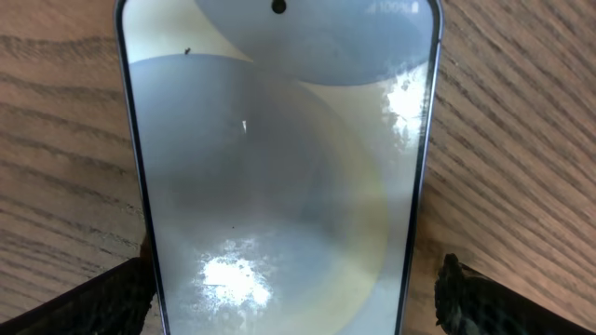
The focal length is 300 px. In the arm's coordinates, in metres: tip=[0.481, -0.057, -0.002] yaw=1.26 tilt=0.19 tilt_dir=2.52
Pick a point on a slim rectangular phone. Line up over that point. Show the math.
Slim rectangular phone: at (280, 87)
Spot straight below the gripper: (295, 272)
Offset right in the picture ~ -0.004 m
Offset up in the picture ~ 0.058 m
Picture right, in the arm's axes = (cos(yaw), sin(yaw)) = (cos(1.26), sin(1.26)) = (0.306, 0.952)
Picture up, in the arm's axes = (-sin(yaw), cos(yaw)) = (-0.952, 0.306)
Move = offset right * picture right + offset up * picture up = -0.004 * (0.306, 0.952) + 0.058 * (-0.952, 0.306) = (-0.056, 0.014) m
Target = tip + move = (0.481, -0.057) + (-0.056, 0.014) = (0.425, -0.043) m
Distance to move = sqrt((-0.056)**2 + 0.014**2) = 0.058 m
Lined up already (within 0.02 m)? 0.058 >= 0.02, so no
